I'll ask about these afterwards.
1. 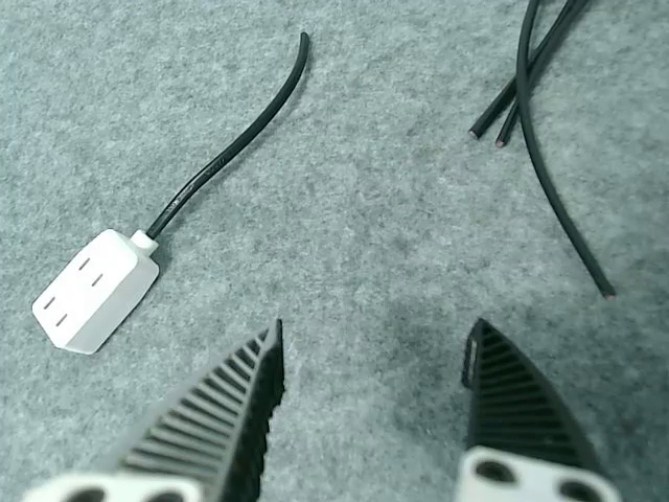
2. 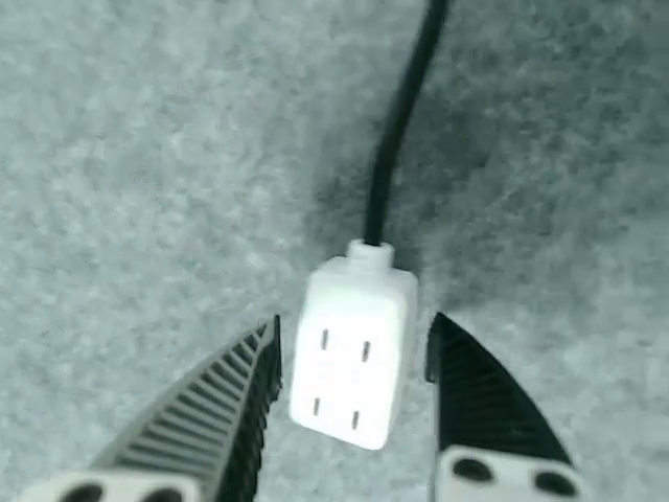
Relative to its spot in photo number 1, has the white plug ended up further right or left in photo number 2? Right.
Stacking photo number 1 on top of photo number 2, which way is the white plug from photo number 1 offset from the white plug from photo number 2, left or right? Left.
